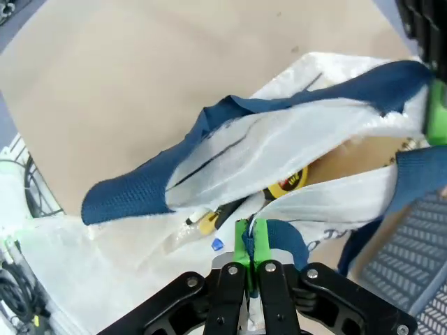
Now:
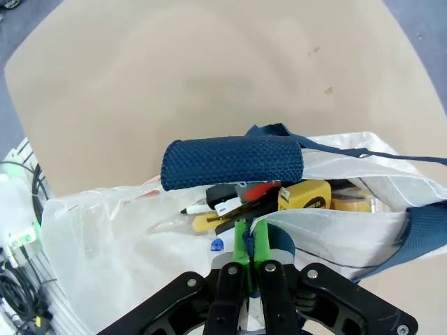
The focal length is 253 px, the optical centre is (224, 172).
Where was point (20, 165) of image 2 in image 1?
[13, 162]
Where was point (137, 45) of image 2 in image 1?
[115, 29]
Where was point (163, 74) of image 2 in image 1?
[140, 51]
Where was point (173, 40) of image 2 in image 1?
[148, 21]
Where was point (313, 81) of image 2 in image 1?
[283, 46]
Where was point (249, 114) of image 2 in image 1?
[222, 80]
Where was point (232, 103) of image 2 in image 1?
[206, 71]
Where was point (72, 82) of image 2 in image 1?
[58, 68]
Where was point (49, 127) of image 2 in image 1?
[36, 112]
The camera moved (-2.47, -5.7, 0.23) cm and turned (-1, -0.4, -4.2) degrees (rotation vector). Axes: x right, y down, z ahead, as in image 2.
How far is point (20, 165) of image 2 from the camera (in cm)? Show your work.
Match in image 1: (13, 162)
Lens distortion: too large to triangulate
Depth by eye ≈ 48.0 cm
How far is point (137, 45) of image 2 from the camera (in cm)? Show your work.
Match in image 1: (115, 29)
Lens distortion: too large to triangulate
Depth by eye ≈ 32.0 cm
